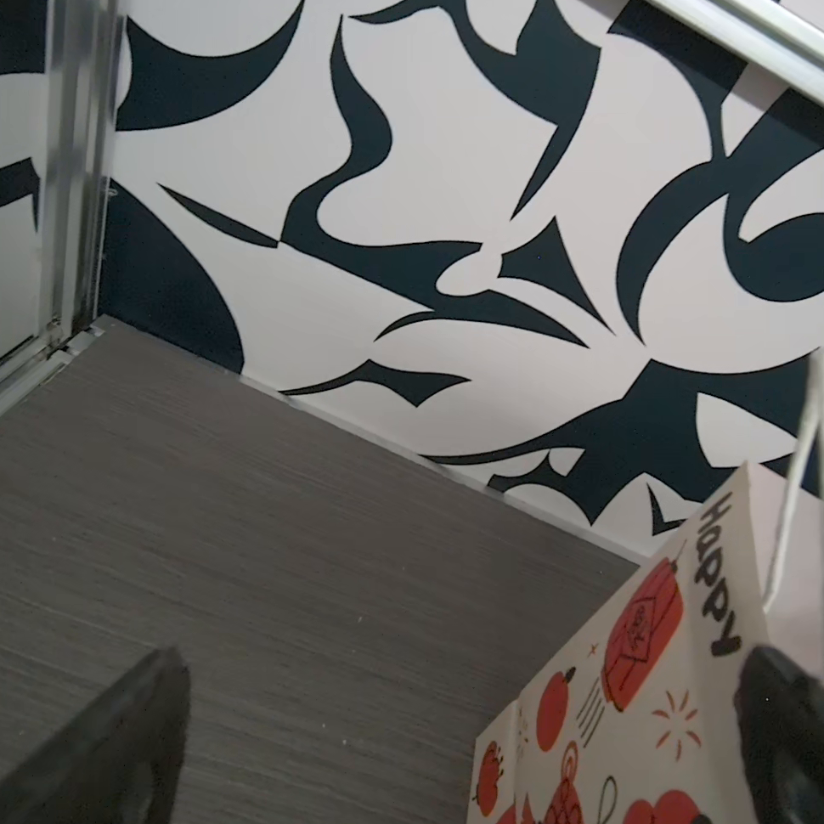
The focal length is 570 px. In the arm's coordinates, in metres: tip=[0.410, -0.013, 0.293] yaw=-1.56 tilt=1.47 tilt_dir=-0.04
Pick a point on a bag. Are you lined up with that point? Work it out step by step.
Bag: at (618, 711)
Going straight down, the gripper lands: below the picture
Error right in the picture ≈ 0.121 m
Error up in the picture ≈ 0.069 m
Picture right, in the arm's axes = (cos(yaw), sin(yaw)) = (cos(-1.56), sin(-1.56)) = (0.011, -1.000)
Picture up, in the arm's axes = (-sin(yaw), cos(yaw)) = (1.000, 0.011)
Move = error right * picture right + error up * picture up = 0.121 * (0.011, -1.000) + 0.069 * (1.000, 0.011) = (0.070, -0.120) m
Target = tip + move = (0.410, -0.013) + (0.070, -0.120) = (0.480, -0.133) m
Distance to move = sqrt(0.070^2 + (-0.120)^2) = 0.139 m
Lined up (within 0.02 m)? 0.139 >= 0.02, so no
